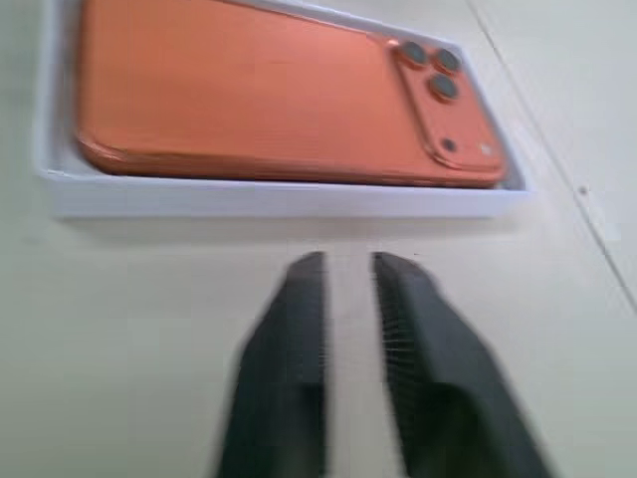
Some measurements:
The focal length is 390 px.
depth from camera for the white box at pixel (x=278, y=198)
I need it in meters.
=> About 0.133 meters
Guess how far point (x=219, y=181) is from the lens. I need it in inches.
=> About 4.7 inches
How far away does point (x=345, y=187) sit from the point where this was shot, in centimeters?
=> About 13.9 centimeters
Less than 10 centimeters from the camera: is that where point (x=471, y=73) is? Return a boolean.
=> False
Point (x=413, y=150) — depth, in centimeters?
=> About 16.3 centimeters
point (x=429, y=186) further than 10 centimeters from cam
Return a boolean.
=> True
